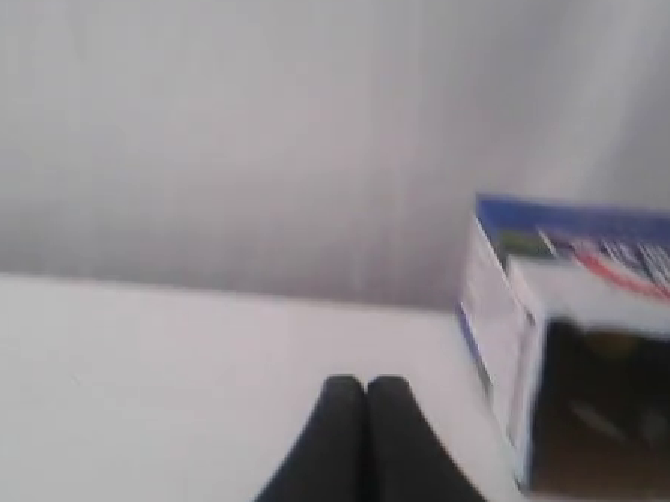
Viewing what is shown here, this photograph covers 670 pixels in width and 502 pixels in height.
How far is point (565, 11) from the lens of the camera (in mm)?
658

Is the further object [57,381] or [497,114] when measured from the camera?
[497,114]

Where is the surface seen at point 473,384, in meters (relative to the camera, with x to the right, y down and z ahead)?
(0.125, 0.119, 0.663)

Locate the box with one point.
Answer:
(642, 268)

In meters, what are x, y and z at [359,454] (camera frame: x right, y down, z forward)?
(0.003, 0.025, 0.091)

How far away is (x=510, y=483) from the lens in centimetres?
54.8

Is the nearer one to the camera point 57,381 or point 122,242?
point 57,381

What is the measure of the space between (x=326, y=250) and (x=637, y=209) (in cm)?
32.8

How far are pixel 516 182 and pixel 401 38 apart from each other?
0.194 metres

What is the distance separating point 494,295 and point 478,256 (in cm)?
6.6

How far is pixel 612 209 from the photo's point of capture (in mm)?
703

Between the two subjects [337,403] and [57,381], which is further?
[57,381]

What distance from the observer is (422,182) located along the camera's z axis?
0.748 m

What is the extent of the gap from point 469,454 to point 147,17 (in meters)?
0.456

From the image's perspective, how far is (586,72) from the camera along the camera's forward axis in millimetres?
691

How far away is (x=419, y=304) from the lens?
821mm

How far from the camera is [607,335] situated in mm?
495

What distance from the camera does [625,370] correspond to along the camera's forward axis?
0.507 meters
